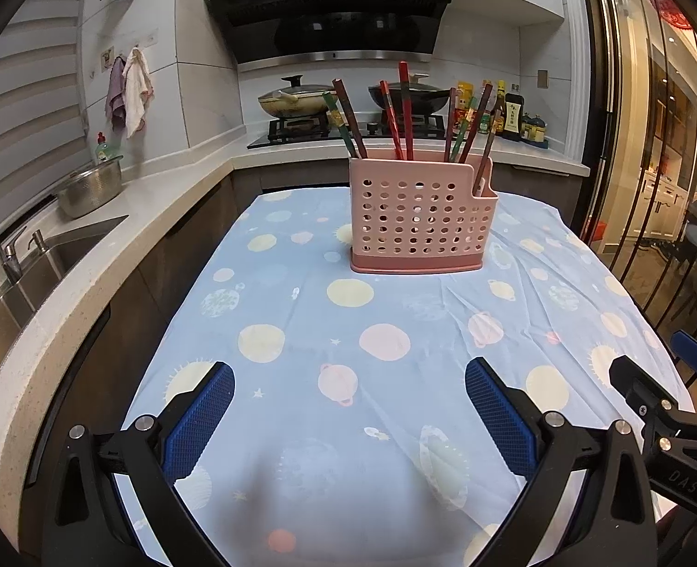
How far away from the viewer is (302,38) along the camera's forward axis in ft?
2.82

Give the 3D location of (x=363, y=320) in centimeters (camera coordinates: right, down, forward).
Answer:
(1.5, 3.8, 29.4)

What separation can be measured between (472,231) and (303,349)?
24.5 centimetres

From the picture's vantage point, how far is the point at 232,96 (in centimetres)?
100.3

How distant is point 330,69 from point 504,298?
4.142 ft

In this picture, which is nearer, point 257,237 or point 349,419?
point 349,419

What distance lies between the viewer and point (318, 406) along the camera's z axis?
218mm

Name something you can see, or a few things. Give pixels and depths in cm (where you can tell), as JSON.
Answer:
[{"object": "pink perforated utensil holder", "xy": [420, 218], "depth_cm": 31.4}, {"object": "sink", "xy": [46, 264]}, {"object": "metal bowl", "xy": [91, 192]}]

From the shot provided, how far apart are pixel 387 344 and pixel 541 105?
1420 mm

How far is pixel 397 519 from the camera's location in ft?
0.47

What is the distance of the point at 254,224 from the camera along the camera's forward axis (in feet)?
1.57

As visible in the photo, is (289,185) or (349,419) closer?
(349,419)

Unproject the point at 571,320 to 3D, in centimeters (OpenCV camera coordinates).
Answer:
(27.8, 4.8, 27.2)

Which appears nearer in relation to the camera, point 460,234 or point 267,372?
point 267,372

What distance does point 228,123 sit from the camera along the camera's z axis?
1.00 meters

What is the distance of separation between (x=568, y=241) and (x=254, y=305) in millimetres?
555

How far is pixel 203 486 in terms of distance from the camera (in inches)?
6.09

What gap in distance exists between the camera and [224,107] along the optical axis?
0.94m
